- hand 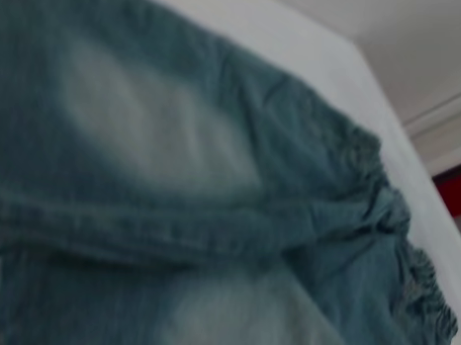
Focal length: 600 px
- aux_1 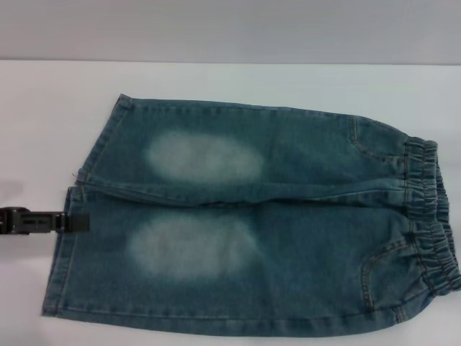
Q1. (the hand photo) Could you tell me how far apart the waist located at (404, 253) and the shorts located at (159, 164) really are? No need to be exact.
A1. 29 cm

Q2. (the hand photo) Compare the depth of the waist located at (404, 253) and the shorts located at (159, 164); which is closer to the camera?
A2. the shorts

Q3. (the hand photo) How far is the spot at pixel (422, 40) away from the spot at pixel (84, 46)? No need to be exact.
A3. 81 cm

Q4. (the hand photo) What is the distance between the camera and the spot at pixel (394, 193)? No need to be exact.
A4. 57 cm

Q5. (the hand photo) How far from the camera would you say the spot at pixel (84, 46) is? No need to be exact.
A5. 34 cm

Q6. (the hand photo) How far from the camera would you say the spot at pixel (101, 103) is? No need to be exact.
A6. 33 cm

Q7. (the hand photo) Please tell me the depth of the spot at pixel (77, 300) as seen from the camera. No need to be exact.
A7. 25 cm

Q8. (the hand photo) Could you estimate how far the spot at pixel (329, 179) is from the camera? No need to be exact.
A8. 52 cm

